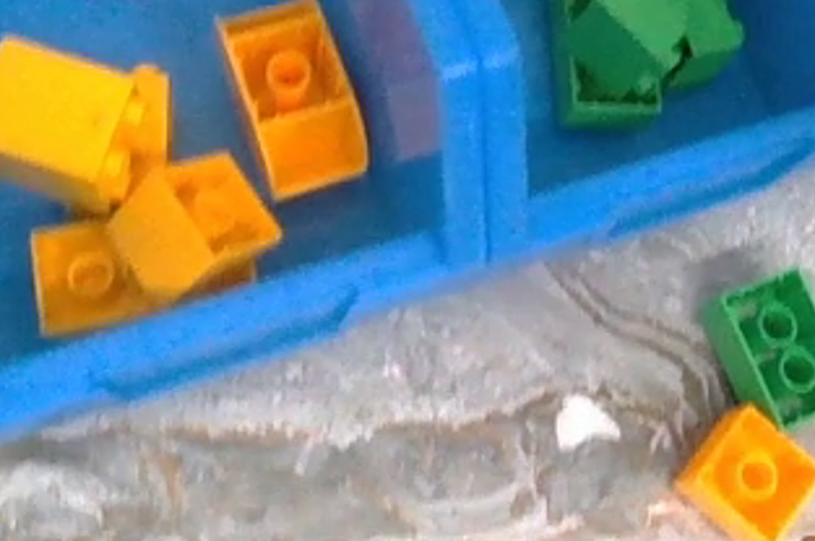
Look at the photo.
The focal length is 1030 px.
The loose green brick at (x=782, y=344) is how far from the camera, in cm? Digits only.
33.5
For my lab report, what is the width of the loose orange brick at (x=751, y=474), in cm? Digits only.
3.7
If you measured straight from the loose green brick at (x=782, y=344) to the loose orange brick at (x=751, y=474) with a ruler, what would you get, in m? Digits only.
0.044
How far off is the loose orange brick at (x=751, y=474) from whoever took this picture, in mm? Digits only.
325
